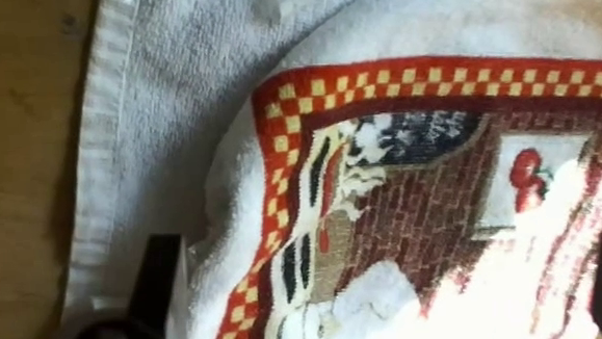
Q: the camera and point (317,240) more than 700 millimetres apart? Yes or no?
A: no
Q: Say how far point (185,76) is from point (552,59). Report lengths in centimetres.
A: roughly 17.4 centimetres
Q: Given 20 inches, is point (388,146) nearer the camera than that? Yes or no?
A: yes
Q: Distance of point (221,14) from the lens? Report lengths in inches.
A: I'd say 12.3 inches.
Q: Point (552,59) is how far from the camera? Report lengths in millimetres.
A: Its depth is about 367 millimetres.
